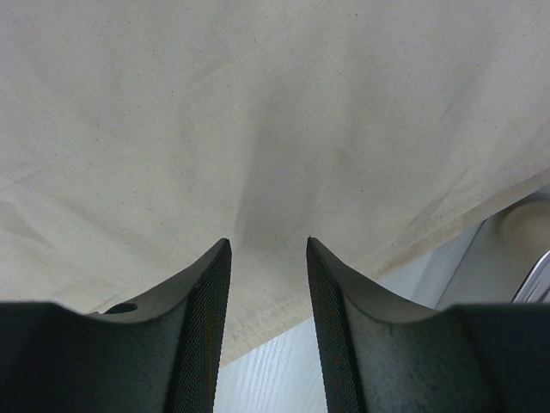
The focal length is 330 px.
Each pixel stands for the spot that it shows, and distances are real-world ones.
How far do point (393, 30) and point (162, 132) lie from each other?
0.104m

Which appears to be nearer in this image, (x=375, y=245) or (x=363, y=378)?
(x=363, y=378)

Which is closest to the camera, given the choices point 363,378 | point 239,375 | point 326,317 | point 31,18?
point 363,378

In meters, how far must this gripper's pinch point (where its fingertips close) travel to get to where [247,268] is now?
0.028

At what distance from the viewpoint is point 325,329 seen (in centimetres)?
10.0

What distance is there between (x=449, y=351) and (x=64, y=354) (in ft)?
0.138

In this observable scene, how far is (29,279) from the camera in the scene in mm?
174

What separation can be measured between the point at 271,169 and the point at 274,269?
5.3 centimetres

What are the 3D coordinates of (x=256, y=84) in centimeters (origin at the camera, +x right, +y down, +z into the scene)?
(-0.6, -5.0, 13.8)

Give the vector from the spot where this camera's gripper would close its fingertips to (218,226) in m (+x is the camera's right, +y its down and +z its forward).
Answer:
(-0.024, -0.010, 0.014)

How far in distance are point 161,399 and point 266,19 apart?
0.426 feet

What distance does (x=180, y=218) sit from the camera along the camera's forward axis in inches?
6.33

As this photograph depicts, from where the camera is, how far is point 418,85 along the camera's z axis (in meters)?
0.139

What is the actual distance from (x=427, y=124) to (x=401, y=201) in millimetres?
37

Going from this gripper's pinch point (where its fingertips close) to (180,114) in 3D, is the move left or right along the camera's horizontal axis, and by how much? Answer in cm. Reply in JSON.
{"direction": "left", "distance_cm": 3.8}

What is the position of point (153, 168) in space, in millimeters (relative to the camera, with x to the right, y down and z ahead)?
(-54, -17, 152)

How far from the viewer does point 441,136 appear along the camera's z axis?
0.146 m

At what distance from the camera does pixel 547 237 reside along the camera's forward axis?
13.8 cm

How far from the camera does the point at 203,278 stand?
0.101 metres

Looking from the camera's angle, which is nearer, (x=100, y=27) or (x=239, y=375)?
(x=100, y=27)

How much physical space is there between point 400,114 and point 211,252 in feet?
0.323

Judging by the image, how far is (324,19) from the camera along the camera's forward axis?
129mm

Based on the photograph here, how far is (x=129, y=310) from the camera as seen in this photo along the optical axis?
0.076 meters

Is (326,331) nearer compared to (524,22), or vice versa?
(326,331)

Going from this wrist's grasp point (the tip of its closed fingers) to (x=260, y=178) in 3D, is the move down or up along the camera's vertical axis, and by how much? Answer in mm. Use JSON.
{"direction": "up", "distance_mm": 32}

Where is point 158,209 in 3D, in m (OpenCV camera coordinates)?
(-0.054, 0.002, 0.159)

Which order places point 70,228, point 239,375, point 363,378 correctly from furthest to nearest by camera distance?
point 239,375 > point 70,228 > point 363,378
